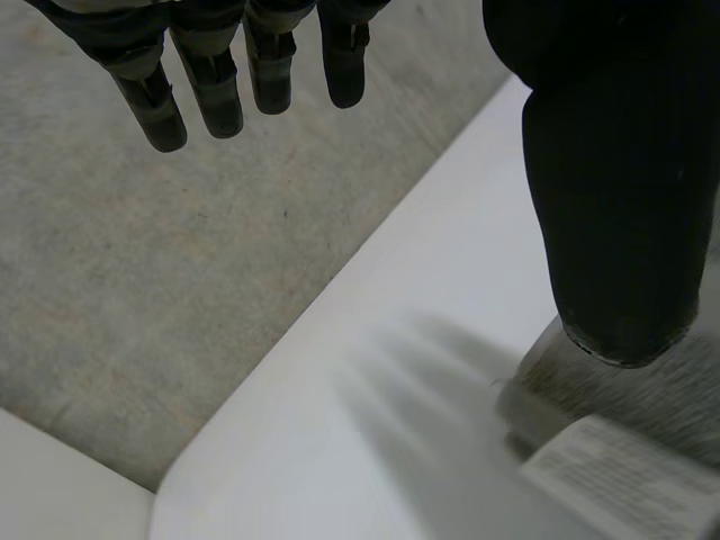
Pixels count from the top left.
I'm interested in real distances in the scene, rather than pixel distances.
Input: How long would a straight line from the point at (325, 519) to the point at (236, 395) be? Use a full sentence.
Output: The estimated distance from the point at (236, 395) to the point at (325, 519) is 11.8 inches.
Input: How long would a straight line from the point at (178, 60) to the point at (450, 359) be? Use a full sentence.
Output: The estimated distance from the point at (450, 359) to the point at (178, 60) is 16.9 inches.
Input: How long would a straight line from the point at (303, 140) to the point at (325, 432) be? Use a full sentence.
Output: The estimated distance from the point at (325, 432) to the point at (303, 140) is 13.7 inches.
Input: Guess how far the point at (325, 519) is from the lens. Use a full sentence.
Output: The distance from the camera to the point at (325, 519) comes out to 10.3 inches.
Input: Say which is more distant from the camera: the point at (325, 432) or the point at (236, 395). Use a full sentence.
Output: Between the point at (325, 432) and the point at (236, 395), the one lying at greater depth is the point at (236, 395).
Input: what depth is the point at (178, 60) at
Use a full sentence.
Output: From the viewpoint of this photo, the point at (178, 60) is 18.7 inches away.
